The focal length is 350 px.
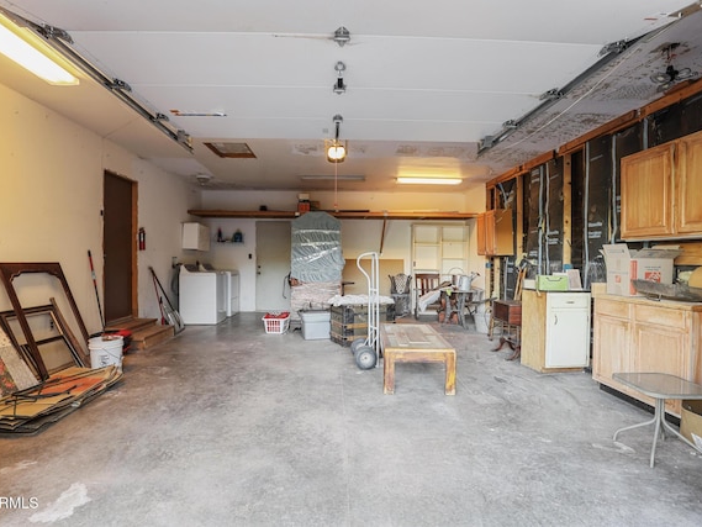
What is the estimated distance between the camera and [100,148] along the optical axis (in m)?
4.58

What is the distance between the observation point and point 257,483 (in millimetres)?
2001

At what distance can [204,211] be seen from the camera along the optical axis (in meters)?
7.35

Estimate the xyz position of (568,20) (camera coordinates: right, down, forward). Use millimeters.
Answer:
(1307, -1466, 2127)

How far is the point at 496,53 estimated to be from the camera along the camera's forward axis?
98.1 inches

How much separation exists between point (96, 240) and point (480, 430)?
5.01 m

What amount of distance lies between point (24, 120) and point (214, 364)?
3.22m

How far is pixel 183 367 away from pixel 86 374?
3.08 ft

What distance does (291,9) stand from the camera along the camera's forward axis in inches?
79.9

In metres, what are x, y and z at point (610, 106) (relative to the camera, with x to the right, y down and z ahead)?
(2.57, -1.56, 3.51)

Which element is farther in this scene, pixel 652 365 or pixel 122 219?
pixel 122 219

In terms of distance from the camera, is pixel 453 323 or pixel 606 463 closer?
pixel 606 463

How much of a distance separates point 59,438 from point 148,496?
1136mm

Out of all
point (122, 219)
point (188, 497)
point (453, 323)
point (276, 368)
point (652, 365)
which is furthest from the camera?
point (453, 323)

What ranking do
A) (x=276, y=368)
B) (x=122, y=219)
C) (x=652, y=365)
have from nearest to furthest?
(x=652, y=365) < (x=276, y=368) < (x=122, y=219)

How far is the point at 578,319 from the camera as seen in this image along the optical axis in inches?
160

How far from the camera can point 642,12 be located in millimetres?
2075

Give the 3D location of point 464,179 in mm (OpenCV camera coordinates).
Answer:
(2243, -1664, 6950)

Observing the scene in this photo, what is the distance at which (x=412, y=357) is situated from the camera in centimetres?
327

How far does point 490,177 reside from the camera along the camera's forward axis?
674cm

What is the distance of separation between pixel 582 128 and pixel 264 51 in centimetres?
373

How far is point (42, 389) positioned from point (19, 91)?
9.36 ft

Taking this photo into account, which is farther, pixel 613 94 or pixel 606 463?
pixel 613 94
